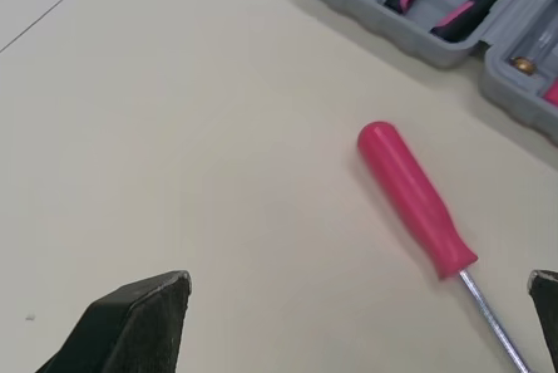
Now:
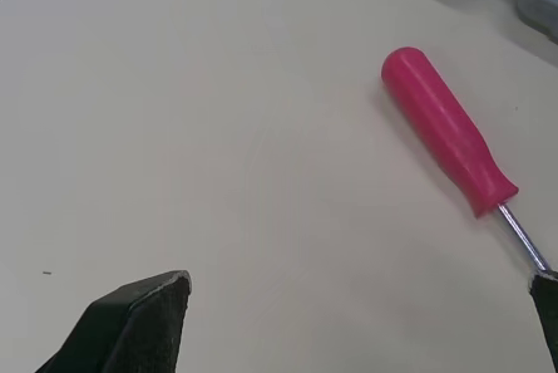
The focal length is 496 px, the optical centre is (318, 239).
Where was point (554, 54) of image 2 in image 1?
[514, 132]
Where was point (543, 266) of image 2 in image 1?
[498, 329]
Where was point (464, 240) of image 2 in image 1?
[428, 302]
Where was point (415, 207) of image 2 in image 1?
[384, 269]
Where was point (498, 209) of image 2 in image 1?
[459, 274]
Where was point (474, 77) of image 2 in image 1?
[441, 149]
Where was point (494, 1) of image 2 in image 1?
[461, 81]
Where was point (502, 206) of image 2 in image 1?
[462, 272]
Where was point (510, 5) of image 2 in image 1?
[475, 85]
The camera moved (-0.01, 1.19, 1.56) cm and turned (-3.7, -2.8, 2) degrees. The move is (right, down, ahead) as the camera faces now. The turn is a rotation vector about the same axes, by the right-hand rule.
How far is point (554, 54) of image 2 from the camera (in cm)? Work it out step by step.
Match in image 1: (514, 132)
Lens distortion: small
Corrected for the turn = (514, 132) rotated by (3.7, 2.8, -2) degrees = (542, 88)
Shift in y = 88 - 54 = 34 px
Pixels from centre = 88 - 239 = -151 px
Depth = (focal length · move down - pixels from centre · move ahead) / shift = (496 · 1.19 - (-151) · 1.56) / 34 = (590.24 - (-235.56)) / 34 = 825.8 / 34 = 24.3 cm
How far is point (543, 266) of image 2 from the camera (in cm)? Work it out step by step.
Match in image 1: (498, 329)
Lens distortion: small
Corrected for the turn = (498, 329) rotated by (3.7, 2.8, -2) degrees = (527, 291)
Shift in y = 291 - 266 = 25 px
Pixels from centre = 291 - 239 = 52 px
Depth = (focal length · move down - pixels from centre · move ahead) / shift = (496 · 1.19 - 52 · 1.56) / 25 = (590.24 - 81.12) / 25 = 509.12 / 25 = 20.4 cm
